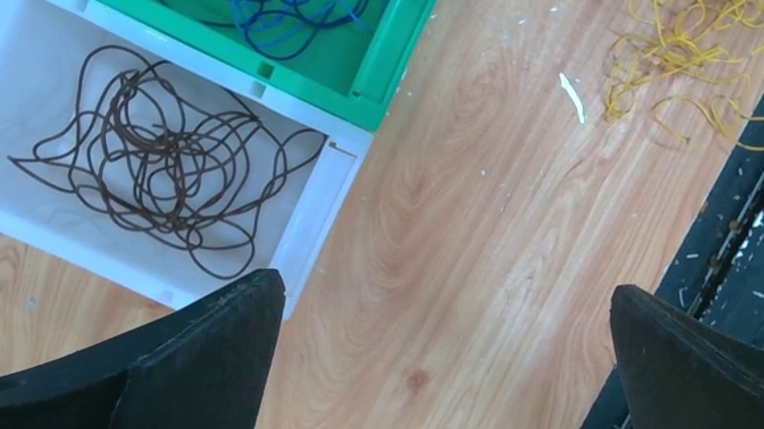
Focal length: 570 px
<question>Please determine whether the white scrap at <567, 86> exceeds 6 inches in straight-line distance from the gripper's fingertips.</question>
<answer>Yes.</answer>
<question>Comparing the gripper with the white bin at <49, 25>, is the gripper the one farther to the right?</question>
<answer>Yes.</answer>
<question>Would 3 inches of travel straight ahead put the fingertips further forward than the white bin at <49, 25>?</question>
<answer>No.</answer>
